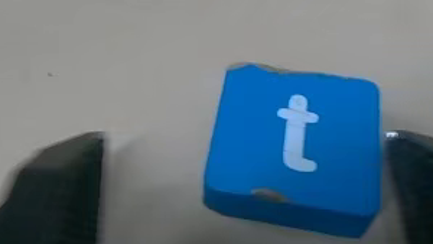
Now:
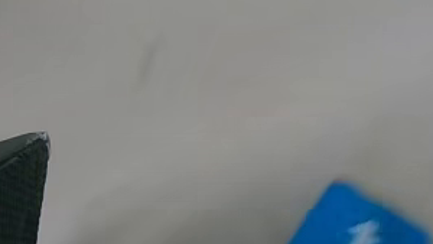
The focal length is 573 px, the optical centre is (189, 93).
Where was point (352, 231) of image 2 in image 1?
moved
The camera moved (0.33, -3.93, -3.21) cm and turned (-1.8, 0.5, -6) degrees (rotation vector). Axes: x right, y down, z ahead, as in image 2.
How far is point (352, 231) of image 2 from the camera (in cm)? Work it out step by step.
Same point in image 1: it moved, so can't triangulate
Depth ≈ 14.0 cm
